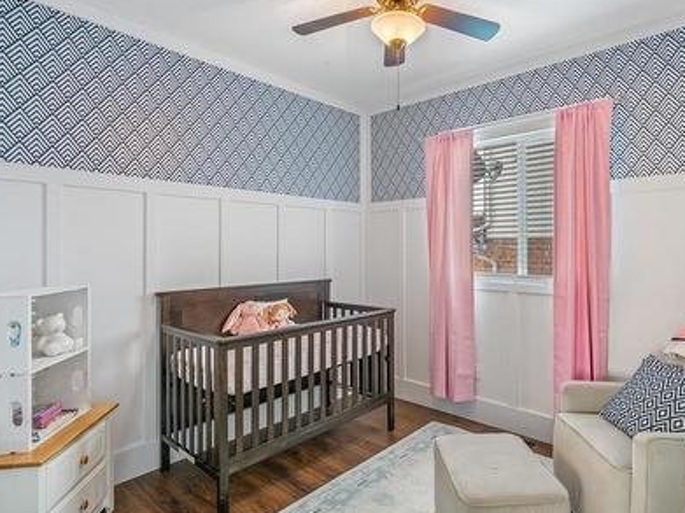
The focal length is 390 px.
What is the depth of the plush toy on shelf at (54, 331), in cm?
171.4
